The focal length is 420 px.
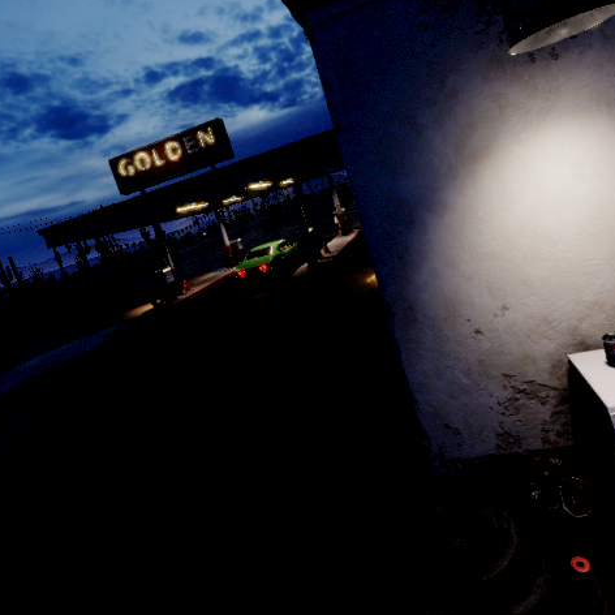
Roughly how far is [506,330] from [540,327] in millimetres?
204

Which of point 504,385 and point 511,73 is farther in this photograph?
point 504,385

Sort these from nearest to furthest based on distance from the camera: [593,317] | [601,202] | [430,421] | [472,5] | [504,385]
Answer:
[472,5] < [601,202] < [593,317] < [504,385] < [430,421]

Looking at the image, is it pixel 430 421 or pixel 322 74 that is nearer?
pixel 322 74

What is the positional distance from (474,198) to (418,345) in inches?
41.5

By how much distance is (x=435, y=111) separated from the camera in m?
2.39

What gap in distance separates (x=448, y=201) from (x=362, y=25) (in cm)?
118

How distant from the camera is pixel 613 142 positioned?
2.21m

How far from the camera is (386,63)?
237cm

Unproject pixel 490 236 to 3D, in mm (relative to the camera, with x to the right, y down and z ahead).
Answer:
(1166, -450, 2544)

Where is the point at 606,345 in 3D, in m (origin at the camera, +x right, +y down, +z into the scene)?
(1.72, 0.21, 2.34)

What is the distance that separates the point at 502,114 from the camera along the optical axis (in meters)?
2.30

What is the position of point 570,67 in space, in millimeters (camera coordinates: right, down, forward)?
(1472, -1336, 2140)

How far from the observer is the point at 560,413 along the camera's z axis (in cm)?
280

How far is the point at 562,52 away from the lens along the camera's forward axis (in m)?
2.13

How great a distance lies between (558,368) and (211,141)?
15999mm

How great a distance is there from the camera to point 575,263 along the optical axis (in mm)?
2469

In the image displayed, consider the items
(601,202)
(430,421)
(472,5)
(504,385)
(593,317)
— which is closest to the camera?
(472,5)

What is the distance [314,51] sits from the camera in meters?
2.45

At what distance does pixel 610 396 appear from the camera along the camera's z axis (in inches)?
84.7

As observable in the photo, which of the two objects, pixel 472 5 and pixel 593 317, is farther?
pixel 593 317

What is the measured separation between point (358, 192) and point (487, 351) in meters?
1.37

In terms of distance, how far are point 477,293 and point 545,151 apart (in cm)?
94
